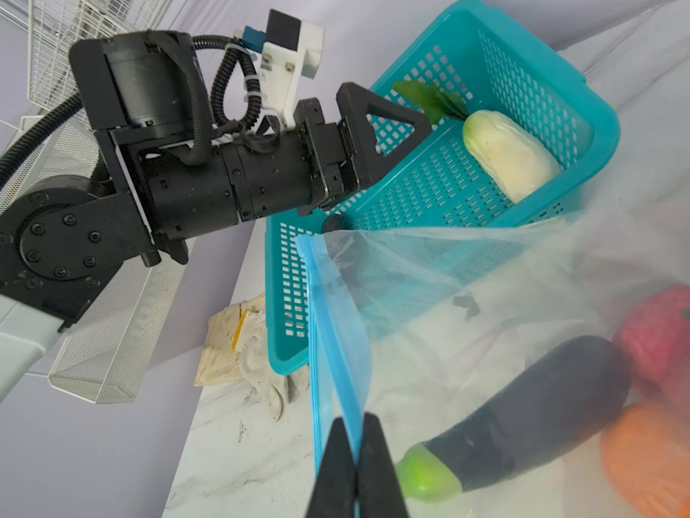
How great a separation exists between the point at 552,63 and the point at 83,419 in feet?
2.590

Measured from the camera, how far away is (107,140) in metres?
0.192

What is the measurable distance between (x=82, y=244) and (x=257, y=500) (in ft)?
1.333

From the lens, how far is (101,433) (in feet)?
2.007

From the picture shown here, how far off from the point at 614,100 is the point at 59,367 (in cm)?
79.3

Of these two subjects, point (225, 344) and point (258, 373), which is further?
point (225, 344)

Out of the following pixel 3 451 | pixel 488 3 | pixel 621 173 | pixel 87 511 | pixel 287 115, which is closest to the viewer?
pixel 287 115

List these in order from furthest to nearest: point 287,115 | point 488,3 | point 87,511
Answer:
point 87,511 > point 488,3 > point 287,115

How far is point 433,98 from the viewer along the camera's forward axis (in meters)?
0.403

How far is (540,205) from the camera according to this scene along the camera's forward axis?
0.217 metres

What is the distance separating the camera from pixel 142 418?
2.143 feet

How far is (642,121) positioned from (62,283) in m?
0.440

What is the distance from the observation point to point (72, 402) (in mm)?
586

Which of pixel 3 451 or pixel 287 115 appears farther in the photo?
pixel 3 451

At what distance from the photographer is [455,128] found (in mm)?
430

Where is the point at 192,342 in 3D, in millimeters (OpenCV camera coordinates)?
(-310, 157, 716)

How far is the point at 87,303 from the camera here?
202 millimetres

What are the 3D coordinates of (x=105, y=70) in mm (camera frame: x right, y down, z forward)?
(-132, -98, 186)

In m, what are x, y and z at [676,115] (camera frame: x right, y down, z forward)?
(0.271, -0.110, 0.266)

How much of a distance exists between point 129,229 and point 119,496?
0.649 meters

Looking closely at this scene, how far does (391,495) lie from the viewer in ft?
0.225

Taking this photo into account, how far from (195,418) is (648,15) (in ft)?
2.711

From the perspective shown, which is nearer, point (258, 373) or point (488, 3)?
point (488, 3)
